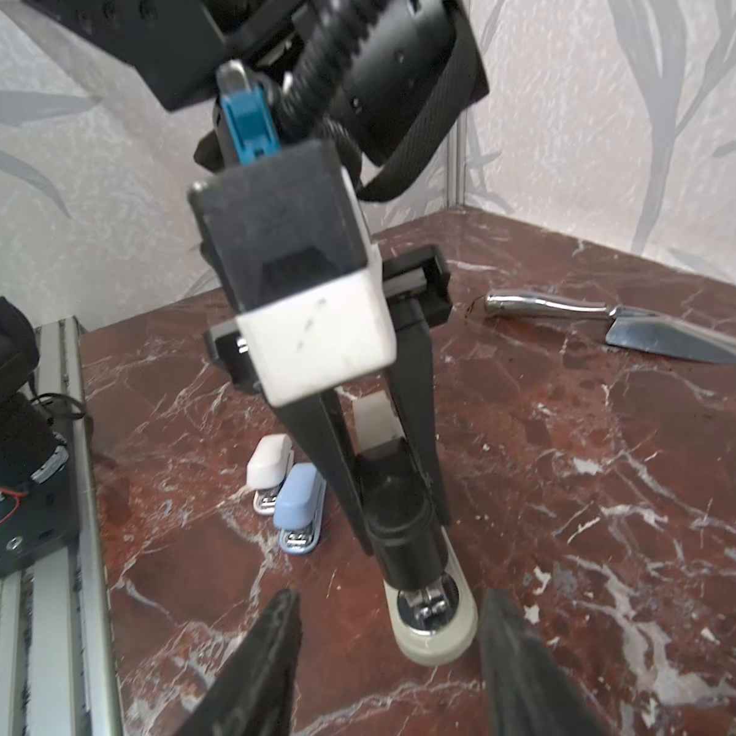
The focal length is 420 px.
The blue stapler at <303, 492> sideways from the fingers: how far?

left: 2.1 in

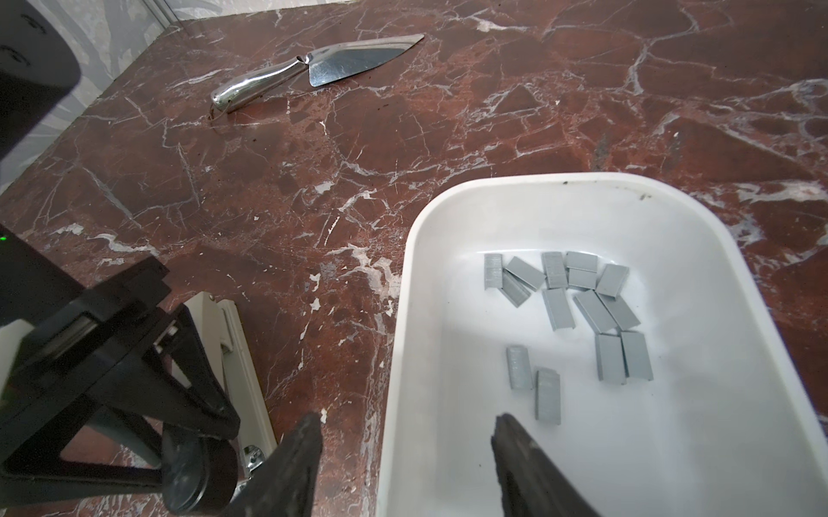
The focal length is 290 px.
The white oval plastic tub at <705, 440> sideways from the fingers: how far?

right: 6.1 in

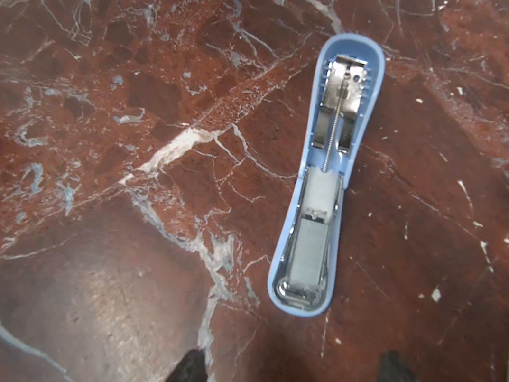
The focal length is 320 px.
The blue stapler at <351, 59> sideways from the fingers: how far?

right: 1.1 in

